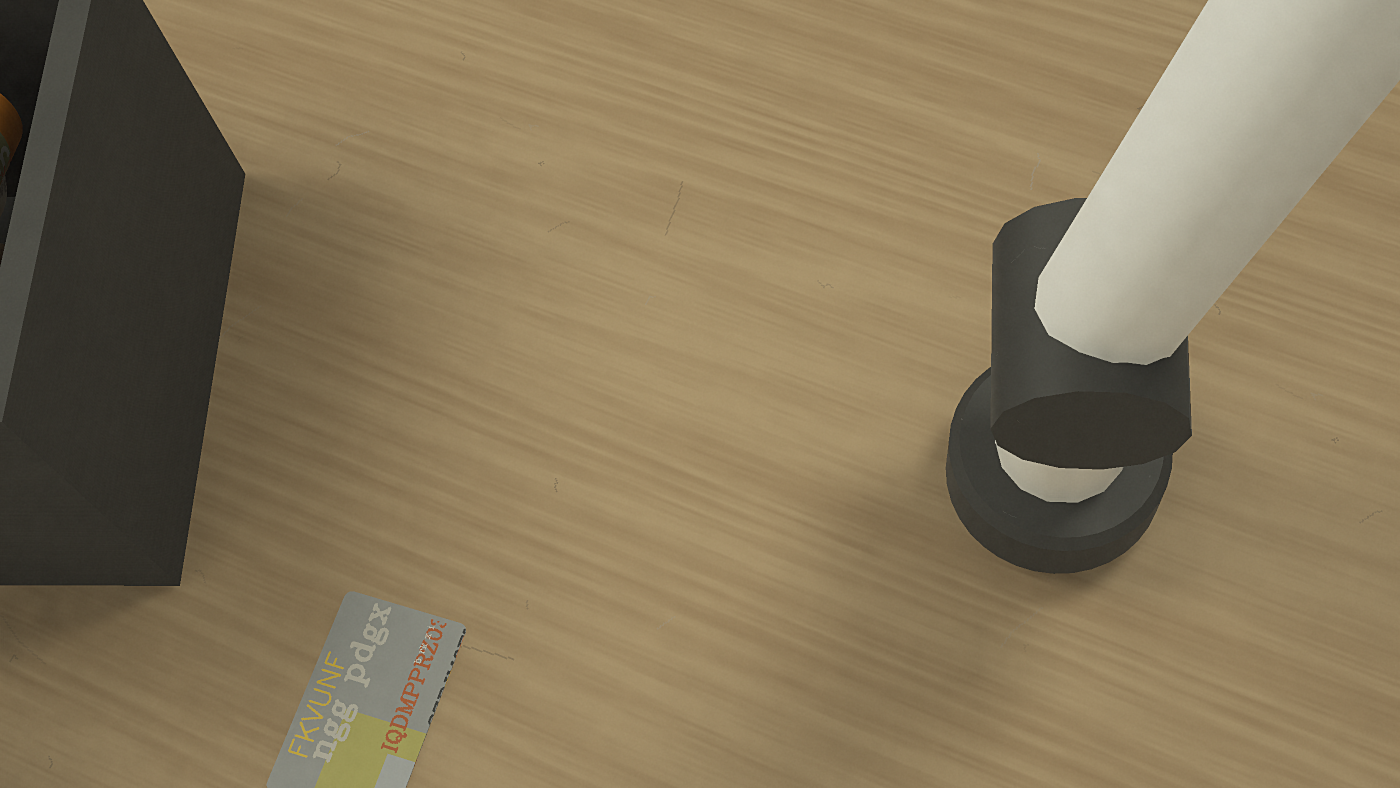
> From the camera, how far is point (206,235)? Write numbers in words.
seven hundred seventy-three millimetres
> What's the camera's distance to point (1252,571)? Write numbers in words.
seven hundred six millimetres
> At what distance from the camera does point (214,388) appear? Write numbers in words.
seven hundred seventy-seven millimetres
